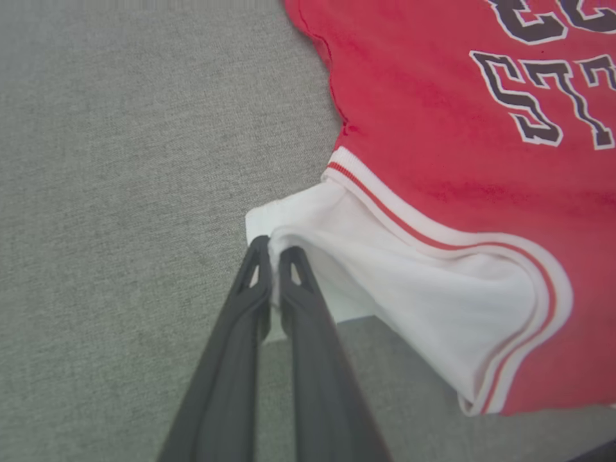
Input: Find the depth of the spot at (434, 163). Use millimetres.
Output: 158
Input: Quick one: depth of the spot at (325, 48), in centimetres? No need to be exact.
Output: 18
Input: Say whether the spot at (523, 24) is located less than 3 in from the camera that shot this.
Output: no
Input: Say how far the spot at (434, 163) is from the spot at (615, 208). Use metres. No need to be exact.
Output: 0.09
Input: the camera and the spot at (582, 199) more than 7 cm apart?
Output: yes
